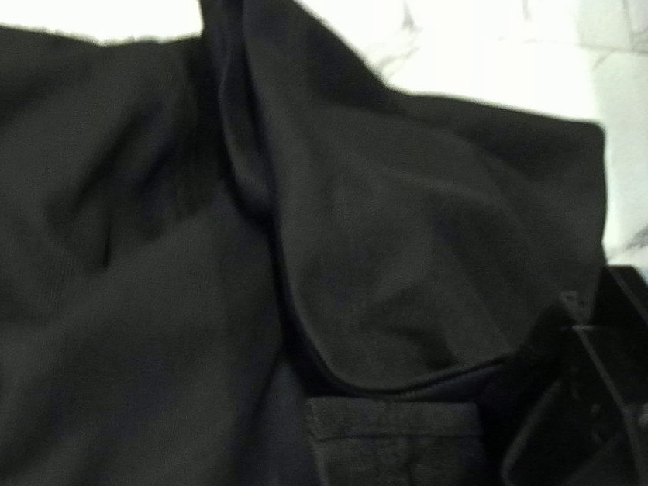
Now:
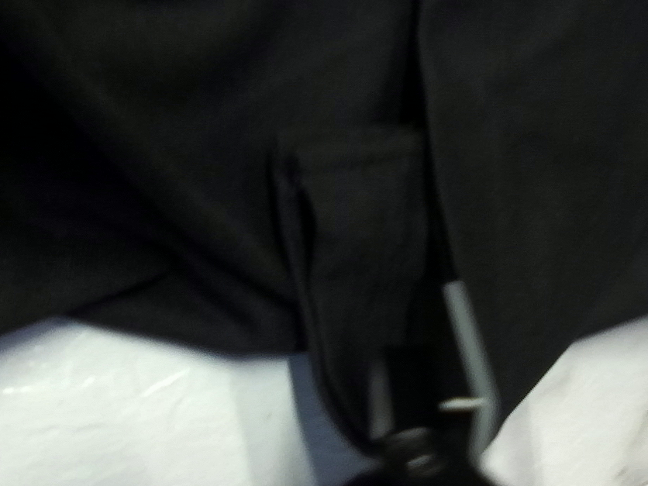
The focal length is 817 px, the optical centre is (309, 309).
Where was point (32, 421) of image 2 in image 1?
out of view
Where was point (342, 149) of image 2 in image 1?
out of view
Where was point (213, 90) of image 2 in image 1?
out of view
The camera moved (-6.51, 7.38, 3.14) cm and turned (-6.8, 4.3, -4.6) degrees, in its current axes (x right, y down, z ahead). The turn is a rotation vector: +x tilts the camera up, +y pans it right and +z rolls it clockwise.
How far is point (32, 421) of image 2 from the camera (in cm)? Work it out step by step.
Same point in image 1: out of view, so can't triangulate
Estimated depth ≈ 16.9 cm
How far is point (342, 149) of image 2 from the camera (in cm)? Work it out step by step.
Same point in image 1: out of view, so can't triangulate
Estimated depth ≈ 18.8 cm
